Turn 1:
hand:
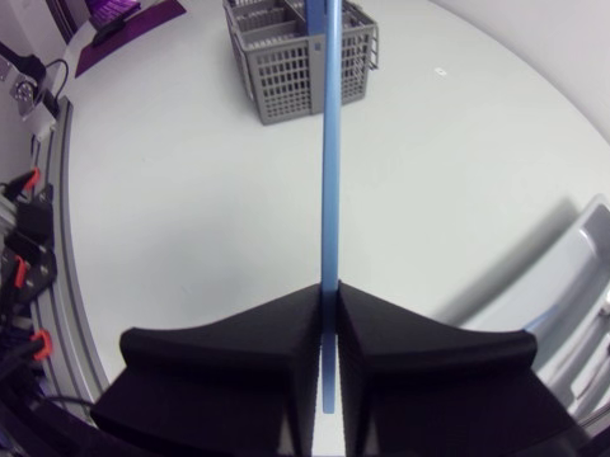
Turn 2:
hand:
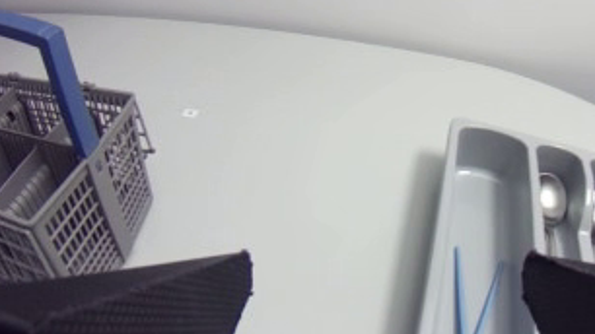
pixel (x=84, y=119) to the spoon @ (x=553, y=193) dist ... 17.0 inches.
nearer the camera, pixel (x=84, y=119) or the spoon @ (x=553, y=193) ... Pixel (x=84, y=119).
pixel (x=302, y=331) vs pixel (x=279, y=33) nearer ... Pixel (x=302, y=331).
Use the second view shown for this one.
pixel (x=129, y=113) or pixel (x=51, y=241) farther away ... Pixel (x=129, y=113).
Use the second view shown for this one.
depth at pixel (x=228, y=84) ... 23.1 inches.
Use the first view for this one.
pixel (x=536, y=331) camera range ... 8.5 inches.
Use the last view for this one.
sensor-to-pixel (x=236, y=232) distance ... 15.6 inches.
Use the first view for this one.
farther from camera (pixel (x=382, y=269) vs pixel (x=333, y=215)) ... Pixel (x=382, y=269).
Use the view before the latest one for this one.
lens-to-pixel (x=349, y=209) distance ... 11.5 inches.
